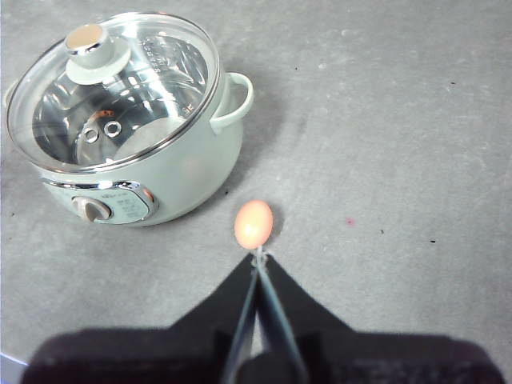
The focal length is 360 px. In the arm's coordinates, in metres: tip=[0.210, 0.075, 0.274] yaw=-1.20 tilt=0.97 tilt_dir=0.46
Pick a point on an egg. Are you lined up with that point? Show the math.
Egg: pixel (254, 224)
Going straight down, the gripper lands at: (295, 368)
Error right in the image ≈ -0.037 m
Error up in the image ≈ 0.137 m
Image right, in the arm's axes = (cos(yaw), sin(yaw)) = (cos(-1.20), sin(-1.20)) = (0.362, -0.932)
Image up, in the arm's axes = (-sin(yaw), cos(yaw)) = (0.932, 0.362)
Move = error right × image right + error up × image up = -0.037 × (0.362, -0.932) + 0.137 × (0.932, 0.362) = (0.114, 0.084) m
Target = tip + move = (0.210, 0.075) + (0.114, 0.084) = (0.324, 0.159) m
Length of the move = √(0.114² + 0.084²) = 0.142 m
Lined up (within 0.02 m)? 0.142 ≥ 0.02, so no
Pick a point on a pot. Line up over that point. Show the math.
Pot: pixel (159, 173)
Going straight down, the gripper lands at: (295, 368)
Error right in the image ≈ -0.122 m
Error up in the image ≈ 0.161 m
Image right, in the arm's axes = (cos(yaw), sin(yaw)) = (cos(-1.20), sin(-1.20)) = (0.362, -0.932)
Image up, in the arm's axes = (-sin(yaw), cos(yaw)) = (0.932, 0.362)
Move = error right × image right + error up × image up = -0.122 × (0.362, -0.932) + 0.161 × (0.932, 0.362) = (0.106, 0.172) m
Target = tip + move = (0.210, 0.075) + (0.106, 0.172) = (0.316, 0.247) m
Length of the move = √(0.106² + 0.172²) = 0.202 m
Lined up already (within 0.02 m)? 0.202 ≥ 0.02, so no
